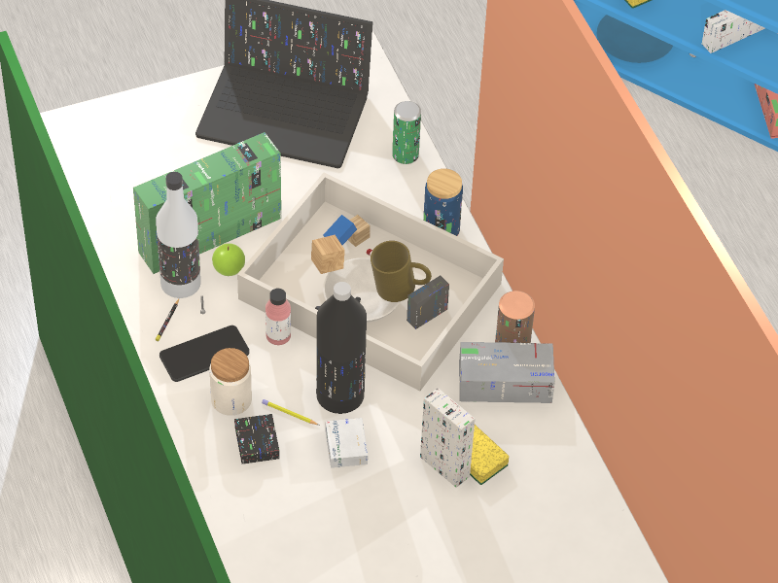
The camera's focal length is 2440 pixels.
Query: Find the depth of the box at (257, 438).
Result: 436 centimetres
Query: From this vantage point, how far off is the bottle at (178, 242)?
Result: 446 centimetres
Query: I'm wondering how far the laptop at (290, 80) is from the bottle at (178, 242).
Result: 61 centimetres
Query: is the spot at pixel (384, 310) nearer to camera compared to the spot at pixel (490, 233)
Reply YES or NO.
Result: YES
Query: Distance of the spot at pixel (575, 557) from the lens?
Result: 426 centimetres
